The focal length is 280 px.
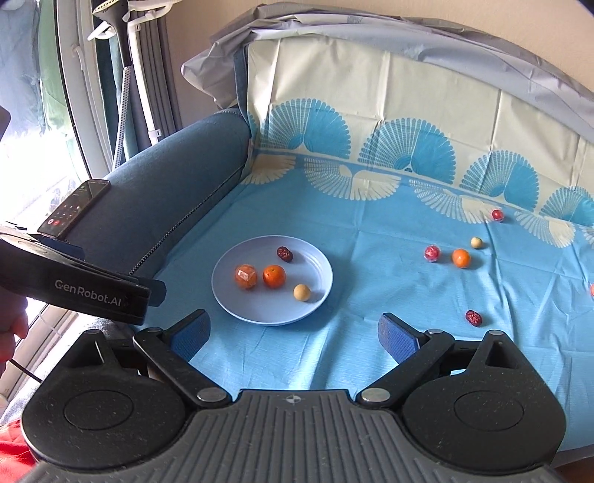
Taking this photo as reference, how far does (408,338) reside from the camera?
3.93 inches

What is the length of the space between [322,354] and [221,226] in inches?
13.34

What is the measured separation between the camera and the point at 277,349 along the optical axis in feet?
1.192

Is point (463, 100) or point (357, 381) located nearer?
point (357, 381)

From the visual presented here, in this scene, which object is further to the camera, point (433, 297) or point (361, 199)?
point (361, 199)

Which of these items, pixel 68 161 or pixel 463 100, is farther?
pixel 68 161

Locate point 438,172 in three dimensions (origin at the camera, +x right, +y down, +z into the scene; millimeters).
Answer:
(383, -204, 655)

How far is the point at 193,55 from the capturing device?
0.836 metres

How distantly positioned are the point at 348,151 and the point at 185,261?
0.500 metres

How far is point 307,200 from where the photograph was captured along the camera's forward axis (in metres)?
0.640

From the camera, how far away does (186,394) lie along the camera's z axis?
0.057 metres

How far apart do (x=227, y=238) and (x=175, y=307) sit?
18.1 cm

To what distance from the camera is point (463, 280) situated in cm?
43.7

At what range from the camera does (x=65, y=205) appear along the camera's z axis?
353 millimetres

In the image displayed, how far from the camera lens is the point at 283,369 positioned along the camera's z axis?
34.0 centimetres

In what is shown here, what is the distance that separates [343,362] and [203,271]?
10.88 inches

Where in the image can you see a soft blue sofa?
[163,193]

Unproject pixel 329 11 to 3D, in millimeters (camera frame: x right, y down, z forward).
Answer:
(94, -651, 550)
